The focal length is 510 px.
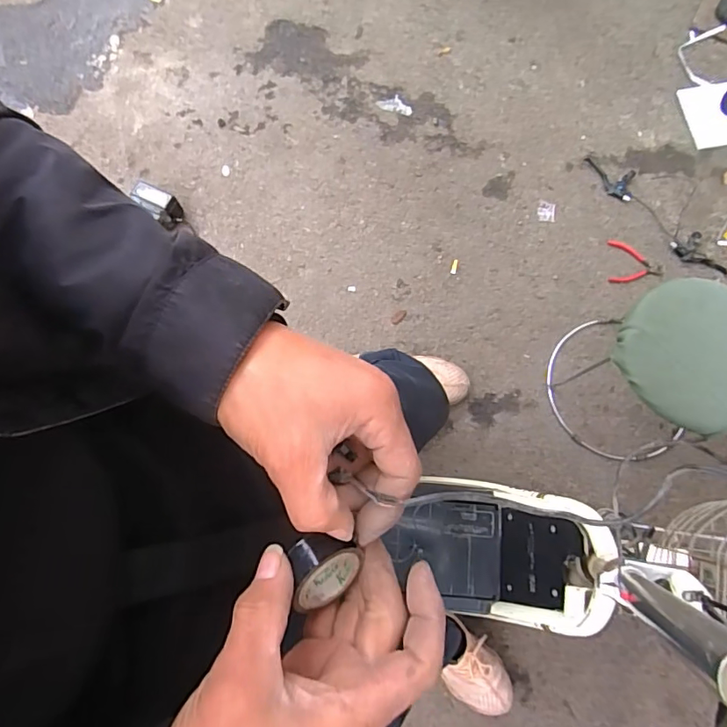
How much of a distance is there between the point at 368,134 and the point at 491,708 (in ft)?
4.602

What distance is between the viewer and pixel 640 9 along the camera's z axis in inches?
59.83

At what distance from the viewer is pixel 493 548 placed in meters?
0.895

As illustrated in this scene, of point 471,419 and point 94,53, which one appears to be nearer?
point 471,419

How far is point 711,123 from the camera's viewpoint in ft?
4.610

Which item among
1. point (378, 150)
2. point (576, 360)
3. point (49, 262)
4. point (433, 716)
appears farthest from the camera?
point (378, 150)

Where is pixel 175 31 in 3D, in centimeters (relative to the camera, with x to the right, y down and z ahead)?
(-54.6, -96.4, 147.2)

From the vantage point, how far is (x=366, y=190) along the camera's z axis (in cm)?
136.6

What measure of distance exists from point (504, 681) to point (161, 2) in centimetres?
197.4

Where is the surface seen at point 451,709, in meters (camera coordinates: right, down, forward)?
(0.184, 0.723, 1.060)

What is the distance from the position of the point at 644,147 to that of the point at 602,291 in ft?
1.502

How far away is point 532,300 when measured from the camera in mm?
1291

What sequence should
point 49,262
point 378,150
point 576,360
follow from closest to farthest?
point 49,262 → point 576,360 → point 378,150

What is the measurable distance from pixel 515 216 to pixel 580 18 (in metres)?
0.707

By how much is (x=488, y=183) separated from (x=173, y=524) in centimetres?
128.1

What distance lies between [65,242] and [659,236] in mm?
1433

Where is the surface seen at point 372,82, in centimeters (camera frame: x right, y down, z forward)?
(2.6, -80.3, 144.9)

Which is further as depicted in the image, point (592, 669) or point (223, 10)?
point (223, 10)

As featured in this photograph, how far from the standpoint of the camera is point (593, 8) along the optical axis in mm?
1536

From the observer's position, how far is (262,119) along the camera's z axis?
1408 mm

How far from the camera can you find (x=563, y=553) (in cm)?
74.6

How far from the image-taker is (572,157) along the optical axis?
1.394 metres
